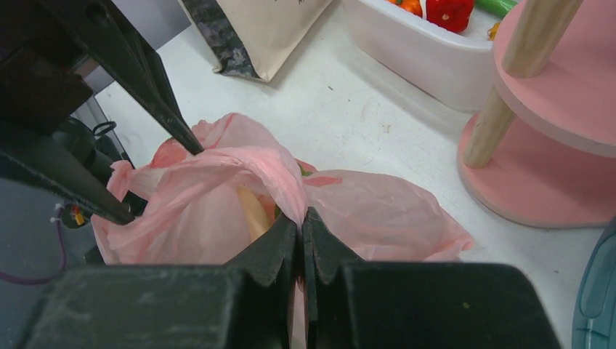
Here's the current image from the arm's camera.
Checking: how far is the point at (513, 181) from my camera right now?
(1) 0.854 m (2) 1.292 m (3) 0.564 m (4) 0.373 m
(4) 0.373 m
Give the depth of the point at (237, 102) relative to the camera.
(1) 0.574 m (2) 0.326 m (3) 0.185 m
(1) 0.574 m
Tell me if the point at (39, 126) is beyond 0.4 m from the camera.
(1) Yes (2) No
(2) No
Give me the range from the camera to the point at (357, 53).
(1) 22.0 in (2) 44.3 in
(1) 22.0 in
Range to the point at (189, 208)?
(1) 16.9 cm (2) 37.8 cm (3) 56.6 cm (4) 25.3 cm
(1) 16.9 cm
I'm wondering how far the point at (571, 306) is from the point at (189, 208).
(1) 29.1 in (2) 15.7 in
(2) 15.7 in
